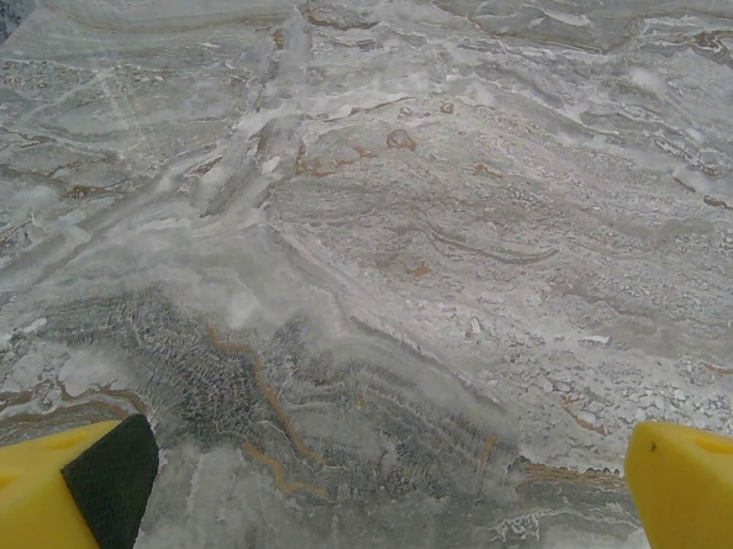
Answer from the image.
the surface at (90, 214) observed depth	20.5cm
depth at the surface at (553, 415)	15.0cm
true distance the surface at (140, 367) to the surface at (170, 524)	5.2cm
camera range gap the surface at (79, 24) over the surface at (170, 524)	16.3cm
